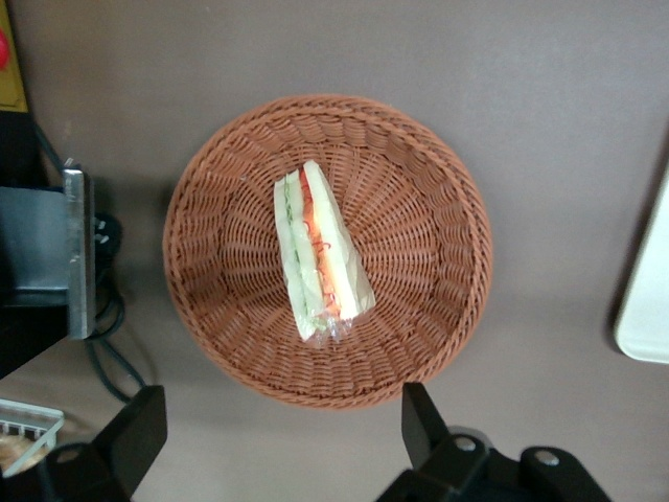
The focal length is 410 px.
Estimate the camera's range to pixel (633, 47). In millimeters, please. Digits only.
341
the depth at pixel (72, 140) (millimeters)? Digits only.
398
What is the distance between the camera and pixel (255, 77) (millimeters)? Digits only.
370
